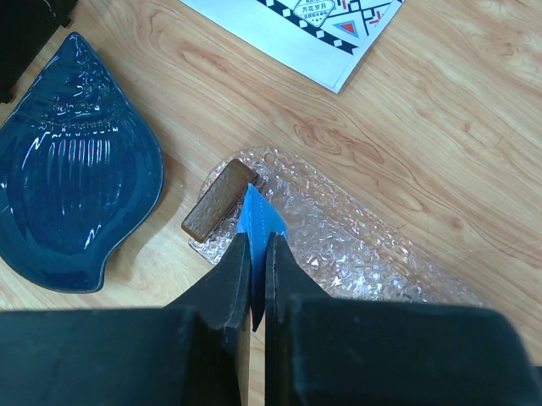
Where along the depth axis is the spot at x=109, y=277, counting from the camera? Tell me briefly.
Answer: From where the picture was taken, the spot at x=109, y=277 is about 0.319 metres away.
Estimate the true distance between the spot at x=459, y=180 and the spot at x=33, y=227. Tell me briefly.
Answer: The distance of the spot at x=459, y=180 from the spot at x=33, y=227 is about 0.363 metres.
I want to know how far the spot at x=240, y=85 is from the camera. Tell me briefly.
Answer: From where the picture was taken, the spot at x=240, y=85 is about 0.323 metres away.
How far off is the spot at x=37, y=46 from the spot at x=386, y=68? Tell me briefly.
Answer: The real-world distance between the spot at x=386, y=68 and the spot at x=37, y=46 is approximately 0.318 metres.
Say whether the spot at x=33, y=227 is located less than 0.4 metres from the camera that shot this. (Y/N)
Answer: Y
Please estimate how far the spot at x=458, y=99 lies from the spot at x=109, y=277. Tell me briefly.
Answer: Between the spot at x=458, y=99 and the spot at x=109, y=277, the distance is 0.343 metres.
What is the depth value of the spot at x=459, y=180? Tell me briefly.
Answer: The depth of the spot at x=459, y=180 is 0.313 metres.
